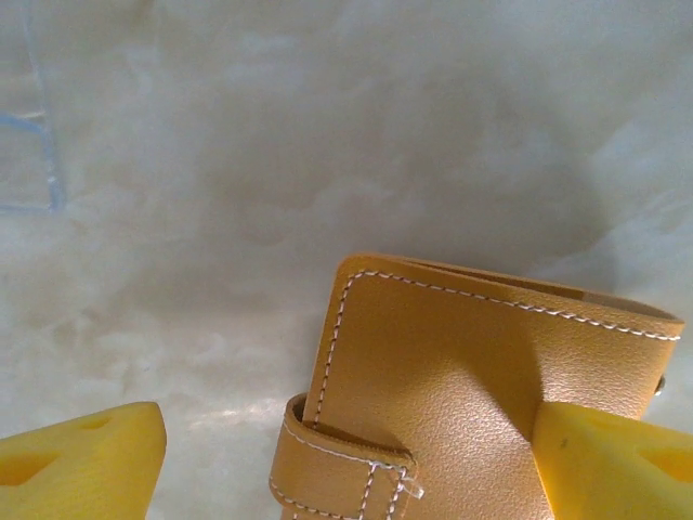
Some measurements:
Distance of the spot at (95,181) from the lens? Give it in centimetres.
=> Roughly 11.2 cm from the viewpoint.
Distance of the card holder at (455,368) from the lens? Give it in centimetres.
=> Roughly 9.1 cm from the viewpoint.
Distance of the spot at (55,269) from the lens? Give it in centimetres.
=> Roughly 12.1 cm from the viewpoint.
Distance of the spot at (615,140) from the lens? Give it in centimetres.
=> Roughly 9.4 cm from the viewpoint.
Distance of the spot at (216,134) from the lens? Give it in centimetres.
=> Roughly 10.5 cm from the viewpoint.
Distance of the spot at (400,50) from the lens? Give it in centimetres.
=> Roughly 9.5 cm from the viewpoint.
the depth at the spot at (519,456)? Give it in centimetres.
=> Looks like 9.4 cm.
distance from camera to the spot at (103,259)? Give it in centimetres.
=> I'd say 11.8 cm.
